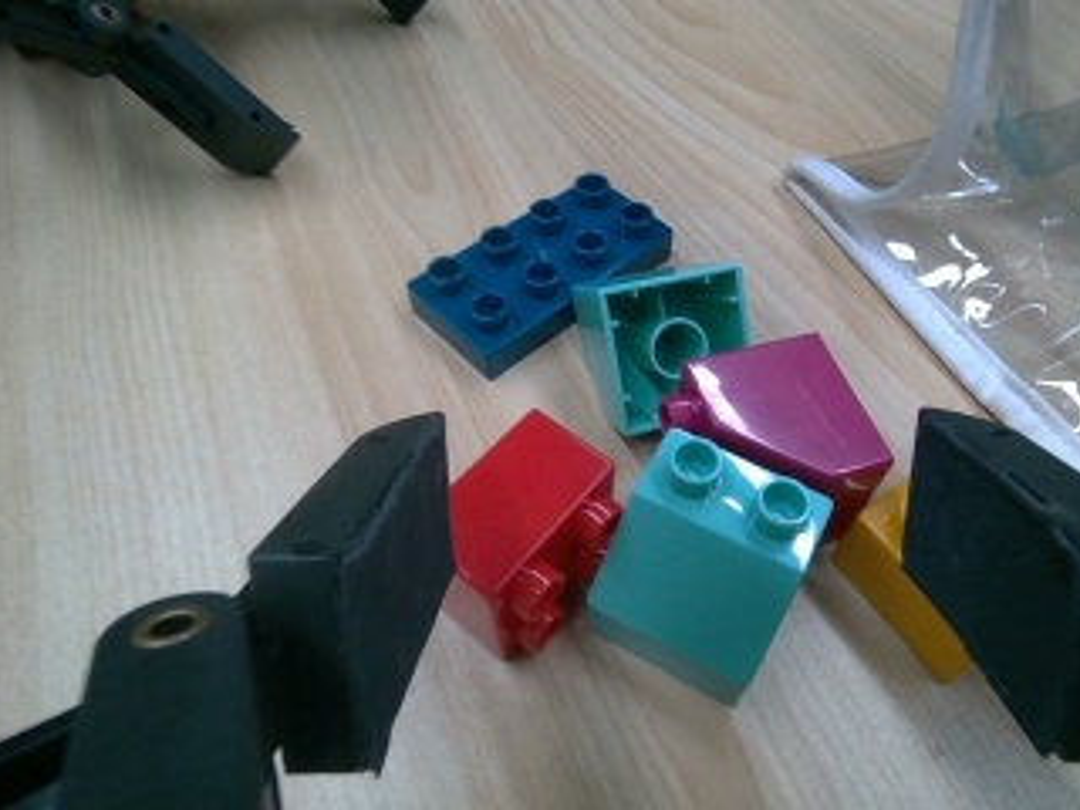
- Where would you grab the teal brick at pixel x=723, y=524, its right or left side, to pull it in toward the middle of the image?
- Left
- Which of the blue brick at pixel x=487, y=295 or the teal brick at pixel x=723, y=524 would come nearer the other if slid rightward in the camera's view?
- The blue brick
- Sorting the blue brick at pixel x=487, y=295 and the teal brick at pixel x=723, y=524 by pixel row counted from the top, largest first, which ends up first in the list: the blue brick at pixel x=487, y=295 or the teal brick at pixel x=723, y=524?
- The teal brick
